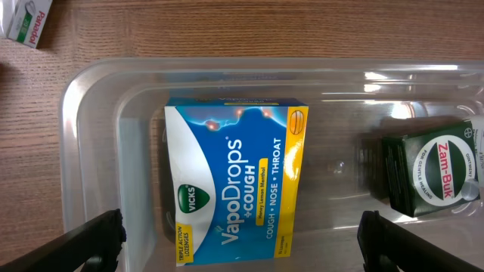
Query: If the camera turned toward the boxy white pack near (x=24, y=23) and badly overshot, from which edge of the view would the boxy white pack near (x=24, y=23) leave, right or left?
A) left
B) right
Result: B)
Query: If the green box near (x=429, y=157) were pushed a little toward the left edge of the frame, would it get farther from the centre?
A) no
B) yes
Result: A)
